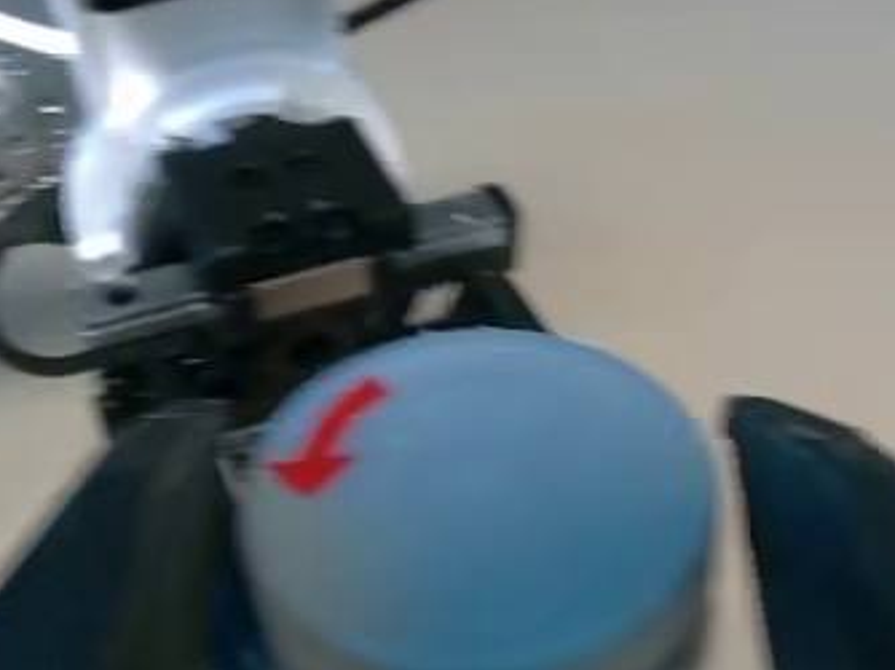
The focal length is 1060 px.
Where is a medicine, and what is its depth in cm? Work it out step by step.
Position in the image: (475, 507)
Opposite edges: (258, 600), (706, 600)
Apparent span = 706 − 258 = 448 px
True span ≈ 4.7 cm
Depth = focal length × true span / apparent span = 1060 × 4.7 / 448 = 11.1 cm
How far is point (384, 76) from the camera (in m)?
0.606
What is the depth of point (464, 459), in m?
0.119
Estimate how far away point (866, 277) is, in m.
0.439
